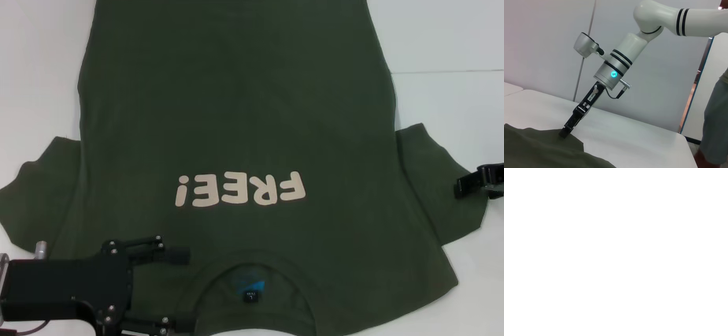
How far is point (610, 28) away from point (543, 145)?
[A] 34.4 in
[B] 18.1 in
B
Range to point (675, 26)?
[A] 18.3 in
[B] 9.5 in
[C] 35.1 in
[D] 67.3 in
A
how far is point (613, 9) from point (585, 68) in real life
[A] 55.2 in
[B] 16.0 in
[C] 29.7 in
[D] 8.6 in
D
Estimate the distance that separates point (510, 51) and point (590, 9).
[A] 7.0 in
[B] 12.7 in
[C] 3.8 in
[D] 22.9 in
B
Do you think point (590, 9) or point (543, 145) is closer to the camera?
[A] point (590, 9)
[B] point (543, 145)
B
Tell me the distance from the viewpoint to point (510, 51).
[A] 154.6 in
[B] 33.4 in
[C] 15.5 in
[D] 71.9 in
B
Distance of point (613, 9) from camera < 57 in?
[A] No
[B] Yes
B
